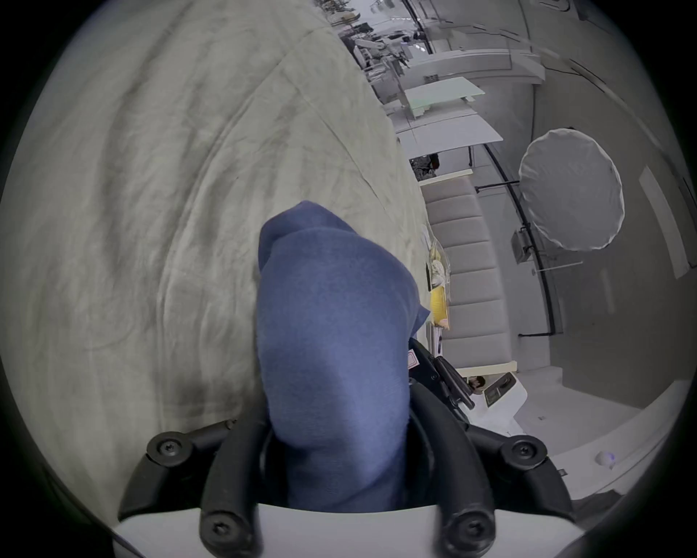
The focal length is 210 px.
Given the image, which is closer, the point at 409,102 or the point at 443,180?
the point at 443,180

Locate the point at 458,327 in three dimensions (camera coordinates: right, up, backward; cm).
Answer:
(54.3, -23.6, -91.2)

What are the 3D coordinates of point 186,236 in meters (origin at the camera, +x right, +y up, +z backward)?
(-0.060, 0.016, -0.060)

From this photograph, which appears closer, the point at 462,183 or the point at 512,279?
the point at 462,183

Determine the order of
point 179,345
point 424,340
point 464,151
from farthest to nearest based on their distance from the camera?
point 464,151, point 424,340, point 179,345

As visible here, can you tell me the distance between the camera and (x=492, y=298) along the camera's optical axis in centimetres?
86.4

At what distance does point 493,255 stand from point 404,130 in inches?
120.13

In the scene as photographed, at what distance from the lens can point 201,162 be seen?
0.062m

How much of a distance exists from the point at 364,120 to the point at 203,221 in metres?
0.383

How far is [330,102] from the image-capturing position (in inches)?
7.31

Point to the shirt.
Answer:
(332,340)

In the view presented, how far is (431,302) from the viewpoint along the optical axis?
69.9 centimetres

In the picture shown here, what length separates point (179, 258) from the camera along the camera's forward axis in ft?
0.187

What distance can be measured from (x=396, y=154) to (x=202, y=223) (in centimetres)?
69.3

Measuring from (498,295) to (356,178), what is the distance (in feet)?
3.262

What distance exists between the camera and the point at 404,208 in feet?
1.603

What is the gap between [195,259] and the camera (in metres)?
0.063

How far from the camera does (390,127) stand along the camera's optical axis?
66.3 centimetres
